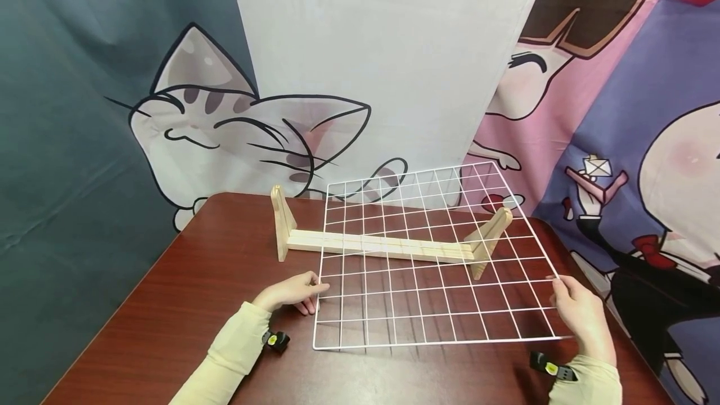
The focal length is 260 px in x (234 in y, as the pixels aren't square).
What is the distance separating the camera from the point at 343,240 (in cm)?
61.2

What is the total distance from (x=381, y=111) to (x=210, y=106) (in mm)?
378

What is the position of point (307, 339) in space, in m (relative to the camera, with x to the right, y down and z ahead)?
(-0.098, 0.275, 0.479)

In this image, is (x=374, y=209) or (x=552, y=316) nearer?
(x=552, y=316)

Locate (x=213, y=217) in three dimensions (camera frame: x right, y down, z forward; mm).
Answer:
(-398, 42, 705)

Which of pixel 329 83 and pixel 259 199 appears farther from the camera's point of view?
pixel 259 199

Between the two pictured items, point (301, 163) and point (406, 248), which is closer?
point (406, 248)

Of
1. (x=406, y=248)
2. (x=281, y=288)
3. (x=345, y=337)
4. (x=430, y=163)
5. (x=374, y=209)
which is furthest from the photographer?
(x=374, y=209)

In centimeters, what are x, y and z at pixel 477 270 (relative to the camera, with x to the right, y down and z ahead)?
(26.2, 16.8, 59.2)

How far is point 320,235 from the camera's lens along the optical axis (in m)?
0.623

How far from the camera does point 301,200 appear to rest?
790 mm

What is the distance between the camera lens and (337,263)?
605mm

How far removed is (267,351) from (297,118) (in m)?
0.528

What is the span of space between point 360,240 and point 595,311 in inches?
17.09

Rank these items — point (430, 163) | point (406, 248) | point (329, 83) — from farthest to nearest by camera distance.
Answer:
point (430, 163), point (406, 248), point (329, 83)

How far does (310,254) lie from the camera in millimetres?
633

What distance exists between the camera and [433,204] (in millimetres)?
802

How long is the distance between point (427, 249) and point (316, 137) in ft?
1.317

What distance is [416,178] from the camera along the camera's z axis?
0.722m

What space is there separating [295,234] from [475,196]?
1.715 ft

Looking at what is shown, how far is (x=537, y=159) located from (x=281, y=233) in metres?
0.641

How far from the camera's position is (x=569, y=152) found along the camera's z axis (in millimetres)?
613

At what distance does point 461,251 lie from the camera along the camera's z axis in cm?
62.2
